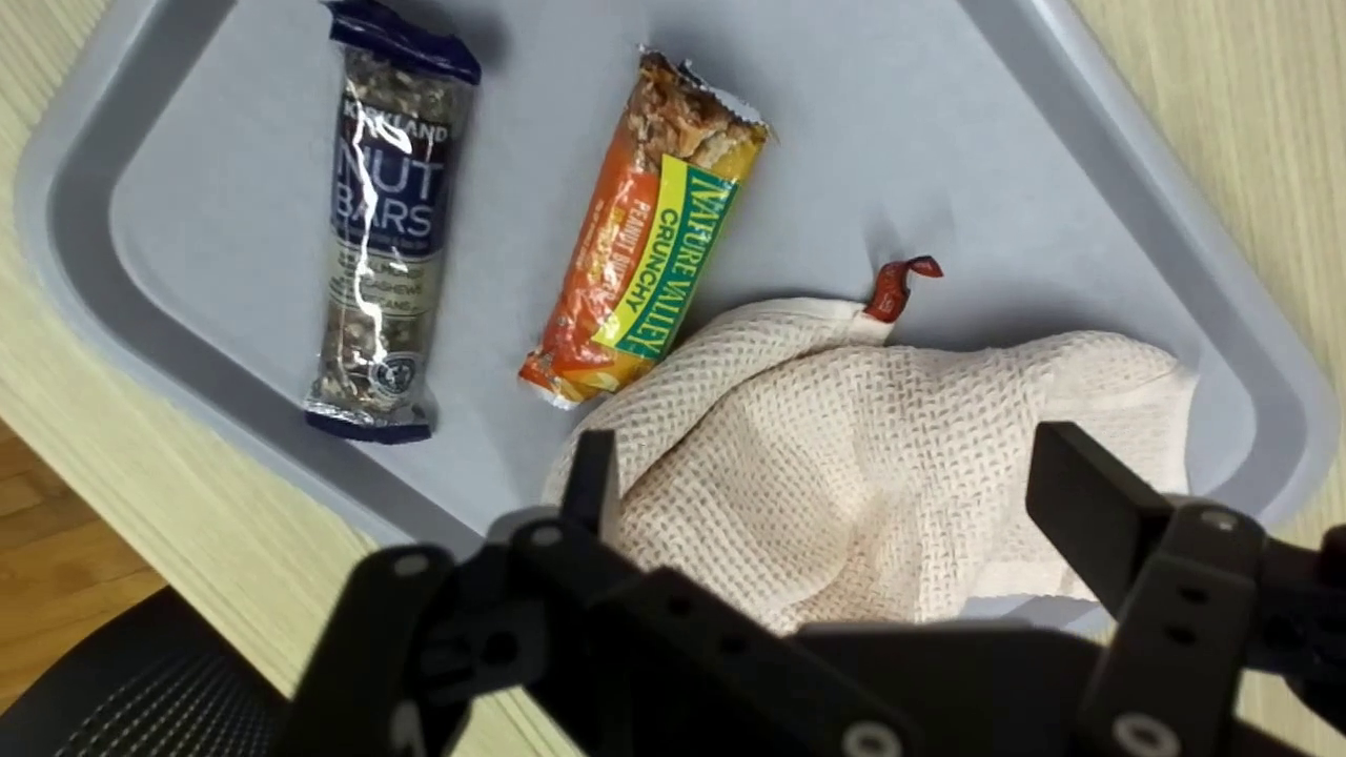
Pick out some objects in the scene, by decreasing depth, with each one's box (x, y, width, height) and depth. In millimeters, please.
1. black mesh chair: [0, 590, 286, 167], 571 mm
2. beige cloth: [582, 300, 613, 333], 290 mm
3. gray plastic tray: [17, 0, 1322, 553], 259 mm
4. nut bar: [303, 0, 178, 444], 228 mm

